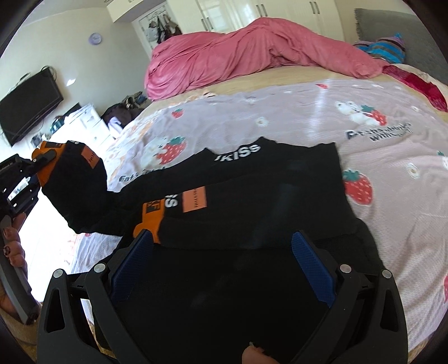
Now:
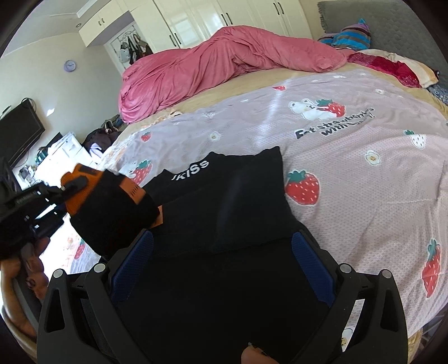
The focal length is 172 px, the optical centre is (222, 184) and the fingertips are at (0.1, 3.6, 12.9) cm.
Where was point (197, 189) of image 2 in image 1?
[249, 173]
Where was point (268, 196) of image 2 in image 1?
[329, 191]
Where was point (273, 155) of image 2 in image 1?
[329, 151]
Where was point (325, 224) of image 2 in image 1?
[379, 225]
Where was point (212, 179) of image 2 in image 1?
[264, 165]
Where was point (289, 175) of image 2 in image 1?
[344, 173]
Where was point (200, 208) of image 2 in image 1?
[253, 194]
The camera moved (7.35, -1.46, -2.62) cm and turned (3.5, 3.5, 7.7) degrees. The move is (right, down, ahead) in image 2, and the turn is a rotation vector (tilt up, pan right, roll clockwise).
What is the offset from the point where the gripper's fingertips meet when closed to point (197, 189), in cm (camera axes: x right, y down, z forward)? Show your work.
In image 1: (249, 173)
Lens distortion: small
With the camera's turn undone = (249, 173) rotated by (-3.5, -3.5, -7.7) degrees = (237, 181)
Shift in x = 237 - 197 = 40 px
Pixels from centre = 237 - 222 = 15 px
Depth = (focal length * move right - pixels from centre * move ahead) / shift = (172 * 7.35 - 15 * (-2.62)) / 40 = (1264.2 - (-39.3)) / 40 = 1303.5 / 40 = 32.6 cm
Right of the camera = (x - centre x) * depth / focal length = (197 - 222) * 32.6 / 172 = -4.7 cm
Down from the camera = (y - centre y) * depth / focal length = (189 - 184) * 32.6 / 172 = 0.9 cm
Offset = (right, down, depth) - fingertips = (-4.7, 0.9, 32.6) - (0.1, 3.6, 12.9) = (-4.8, -2.7, 19.7) cm
Between the fingers? no
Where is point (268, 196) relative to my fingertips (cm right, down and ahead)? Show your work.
In image 1: (329, 191)
Lens distortion: too large to triangulate
Depth by eye ~ 24.6 cm
Right of the camera ~ 6.7 cm
Down from the camera ~ 1.9 cm
Offset = (right, down, depth) - fingertips = (6.7, 1.9, 24.6) - (0.1, 3.6, 12.9) = (6.6, -1.7, 11.7) cm
Between the fingers? no
